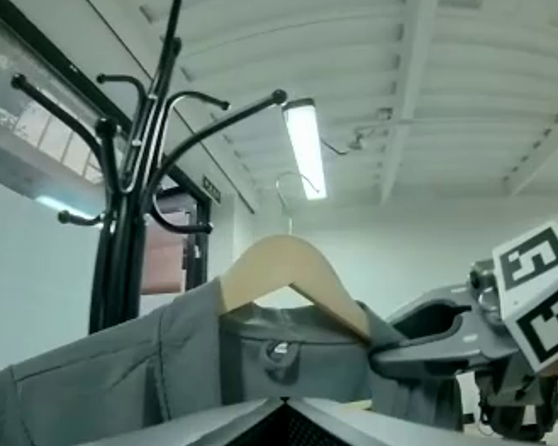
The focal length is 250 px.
Find the distance between pixel (328, 151) and pixel (194, 61). I need it in feet. Roughly is fine. -> 5 ft
Camera-to-pixel (328, 151) range? I need it in feet. Roughly is fine. -> 8 ft
In this picture, how far from the camera is pixel (443, 72)? I need it in feet. Roughly is fine. -> 5 ft
How far are pixel (318, 219) and pixel (223, 280) from each other? I need it in feet. Roughly is fine. -> 10 ft
Which has the larger depth value, pixel (518, 379) or pixel (333, 126)? -> pixel (333, 126)
